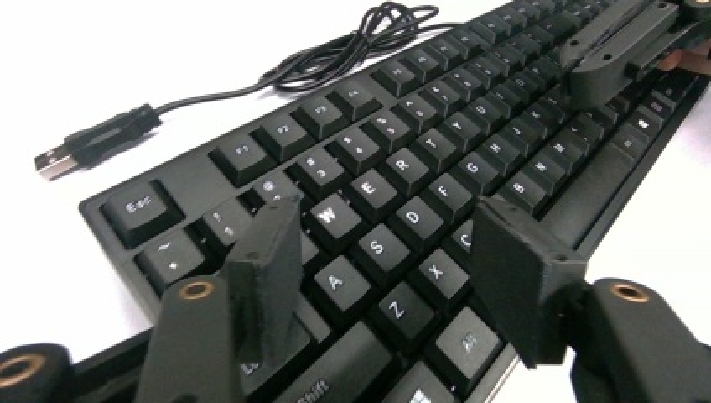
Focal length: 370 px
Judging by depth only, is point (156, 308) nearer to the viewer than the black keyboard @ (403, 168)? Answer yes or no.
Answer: Yes.
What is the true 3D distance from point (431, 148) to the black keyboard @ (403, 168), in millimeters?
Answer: Straight line: 18 mm.
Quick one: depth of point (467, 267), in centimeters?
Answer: Close to 12.5 cm.
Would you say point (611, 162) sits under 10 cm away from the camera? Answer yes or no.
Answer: No.
